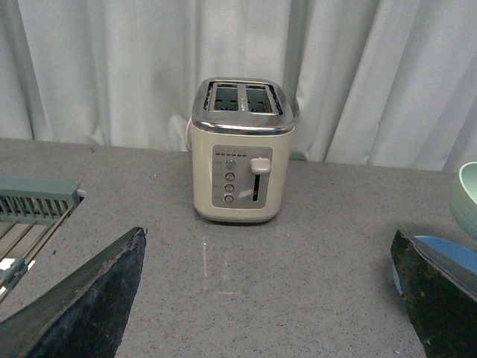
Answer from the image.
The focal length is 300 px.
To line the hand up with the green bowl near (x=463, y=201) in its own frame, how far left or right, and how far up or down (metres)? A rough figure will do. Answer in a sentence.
Move the gripper 0.26 m to the right and 0.13 m down.

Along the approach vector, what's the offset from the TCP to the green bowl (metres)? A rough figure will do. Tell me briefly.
0.22 m.

